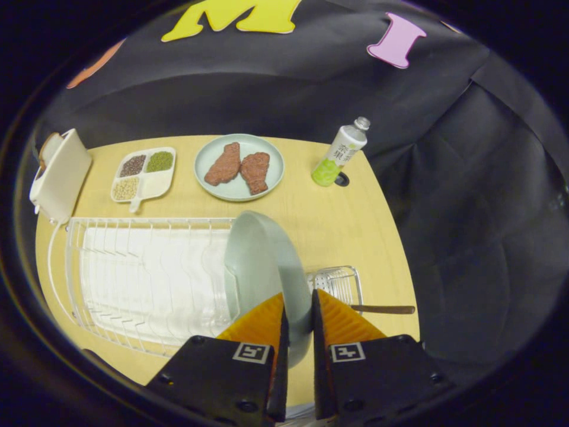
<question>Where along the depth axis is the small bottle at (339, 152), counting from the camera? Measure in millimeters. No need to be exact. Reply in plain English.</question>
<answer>As far as I can tell, the small bottle at (339, 152) is 373 millimetres from the camera.</answer>
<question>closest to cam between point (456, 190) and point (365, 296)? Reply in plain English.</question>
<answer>Depth-wise, of point (456, 190) and point (365, 296), the nearer is point (365, 296).</answer>
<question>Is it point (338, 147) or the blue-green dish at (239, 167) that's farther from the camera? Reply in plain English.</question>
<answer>Comparing point (338, 147) with the blue-green dish at (239, 167), the object at greater depth is the blue-green dish at (239, 167).</answer>
